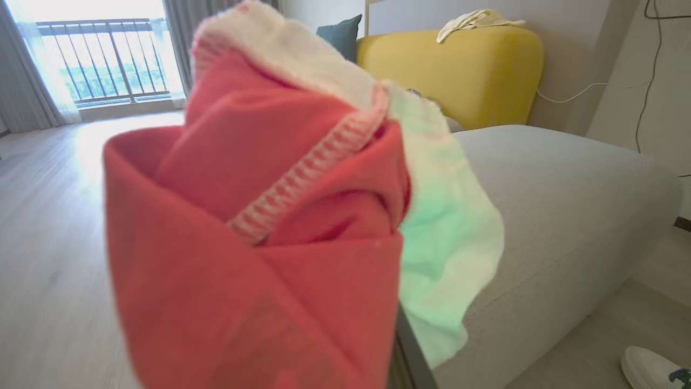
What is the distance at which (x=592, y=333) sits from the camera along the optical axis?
0.64m

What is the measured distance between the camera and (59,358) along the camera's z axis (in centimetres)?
57.2

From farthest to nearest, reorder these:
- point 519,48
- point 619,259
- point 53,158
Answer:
point 53,158
point 519,48
point 619,259

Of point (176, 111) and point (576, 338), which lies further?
point (176, 111)

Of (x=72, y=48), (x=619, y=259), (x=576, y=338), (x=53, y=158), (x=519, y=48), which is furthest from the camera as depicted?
(x=72, y=48)

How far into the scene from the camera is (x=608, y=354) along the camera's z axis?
23.41 inches

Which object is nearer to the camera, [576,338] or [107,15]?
[576,338]

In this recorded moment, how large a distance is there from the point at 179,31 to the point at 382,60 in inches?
106.78

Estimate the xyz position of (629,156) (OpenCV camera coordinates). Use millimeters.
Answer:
(693, -94, 629)

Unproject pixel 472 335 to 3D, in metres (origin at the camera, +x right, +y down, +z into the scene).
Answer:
(0.128, 0.141, 0.267)

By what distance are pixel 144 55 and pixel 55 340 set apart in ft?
11.01

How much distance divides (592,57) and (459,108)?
0.47 metres

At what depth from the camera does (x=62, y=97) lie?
101.01 inches

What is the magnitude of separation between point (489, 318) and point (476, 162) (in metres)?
0.37

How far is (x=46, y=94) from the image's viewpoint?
95.97 inches

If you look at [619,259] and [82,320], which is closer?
[619,259]

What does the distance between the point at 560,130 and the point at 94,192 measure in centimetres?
212.4

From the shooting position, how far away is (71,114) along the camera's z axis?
265.3 centimetres

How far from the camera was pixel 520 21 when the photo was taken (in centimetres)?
104.6

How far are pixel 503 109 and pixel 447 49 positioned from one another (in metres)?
0.34

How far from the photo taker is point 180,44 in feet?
9.68

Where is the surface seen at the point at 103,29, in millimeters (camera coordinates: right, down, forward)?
(-2484, -1703, 2653)

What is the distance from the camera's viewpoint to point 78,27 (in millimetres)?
2533
